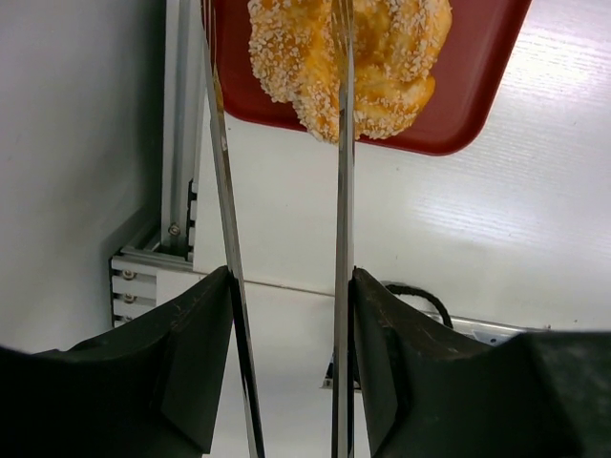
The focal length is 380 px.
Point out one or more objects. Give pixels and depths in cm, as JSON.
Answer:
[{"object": "bun", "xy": [382, 57], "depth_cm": 22.1}]

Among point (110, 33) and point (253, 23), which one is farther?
point (110, 33)

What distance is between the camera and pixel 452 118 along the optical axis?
30.5 cm

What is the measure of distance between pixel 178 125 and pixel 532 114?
1.020ft

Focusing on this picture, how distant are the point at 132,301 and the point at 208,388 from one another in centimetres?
32.5

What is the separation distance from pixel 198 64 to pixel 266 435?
17.41 inches

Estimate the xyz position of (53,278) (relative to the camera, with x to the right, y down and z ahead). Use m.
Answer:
(-0.204, 0.039, 0.297)

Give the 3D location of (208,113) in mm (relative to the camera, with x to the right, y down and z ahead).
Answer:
(-83, -96, 308)

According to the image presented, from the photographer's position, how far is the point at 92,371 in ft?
0.174

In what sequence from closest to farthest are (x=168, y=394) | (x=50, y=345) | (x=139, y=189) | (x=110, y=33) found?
1. (x=168, y=394)
2. (x=110, y=33)
3. (x=50, y=345)
4. (x=139, y=189)

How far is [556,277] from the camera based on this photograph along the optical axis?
0.373 metres

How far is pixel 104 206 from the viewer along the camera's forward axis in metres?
0.350

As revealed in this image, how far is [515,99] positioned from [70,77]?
336 millimetres

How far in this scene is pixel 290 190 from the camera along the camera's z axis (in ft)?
1.103

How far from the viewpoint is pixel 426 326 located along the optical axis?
0.283 ft

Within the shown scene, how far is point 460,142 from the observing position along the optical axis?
308 millimetres

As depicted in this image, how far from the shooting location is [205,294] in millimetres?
112

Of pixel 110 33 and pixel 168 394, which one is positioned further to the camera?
pixel 110 33
